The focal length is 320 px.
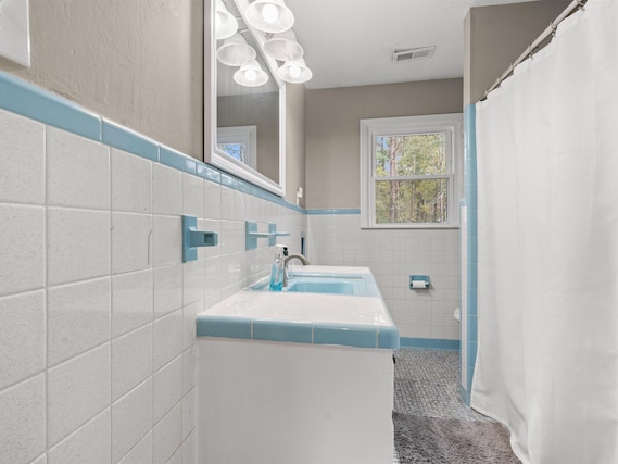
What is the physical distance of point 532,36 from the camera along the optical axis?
2.03 meters

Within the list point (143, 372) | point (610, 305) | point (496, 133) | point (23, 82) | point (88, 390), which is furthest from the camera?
point (496, 133)

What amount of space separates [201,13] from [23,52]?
2.31 feet

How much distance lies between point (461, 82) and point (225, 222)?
2.77 m

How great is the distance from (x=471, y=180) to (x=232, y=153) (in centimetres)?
151

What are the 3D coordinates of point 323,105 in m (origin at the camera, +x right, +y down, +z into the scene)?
(0.13, -1.22, 3.11)

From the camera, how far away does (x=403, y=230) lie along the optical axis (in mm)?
2981

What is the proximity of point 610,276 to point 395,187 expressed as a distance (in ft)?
6.93

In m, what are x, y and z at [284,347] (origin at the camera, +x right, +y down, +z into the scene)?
(-0.06, 0.30, 0.83)

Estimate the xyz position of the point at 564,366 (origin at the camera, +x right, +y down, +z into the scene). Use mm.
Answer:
(922, 487, 1190)

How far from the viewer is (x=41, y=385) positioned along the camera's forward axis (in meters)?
0.45

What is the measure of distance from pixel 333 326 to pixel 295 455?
0.34 meters

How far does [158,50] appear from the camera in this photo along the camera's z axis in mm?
760

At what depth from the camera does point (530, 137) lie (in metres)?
1.46

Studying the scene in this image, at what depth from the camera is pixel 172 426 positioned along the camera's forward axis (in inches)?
30.1

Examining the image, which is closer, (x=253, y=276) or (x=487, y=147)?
(x=253, y=276)

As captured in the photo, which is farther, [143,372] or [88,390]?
[143,372]

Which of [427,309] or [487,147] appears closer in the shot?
[487,147]

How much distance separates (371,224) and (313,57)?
152 centimetres

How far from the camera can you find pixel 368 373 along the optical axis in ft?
2.57

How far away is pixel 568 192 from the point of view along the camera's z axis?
1.17 m

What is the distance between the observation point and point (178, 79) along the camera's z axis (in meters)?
0.86

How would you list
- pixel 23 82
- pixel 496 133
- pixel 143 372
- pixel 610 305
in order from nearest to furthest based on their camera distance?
1. pixel 23 82
2. pixel 143 372
3. pixel 610 305
4. pixel 496 133
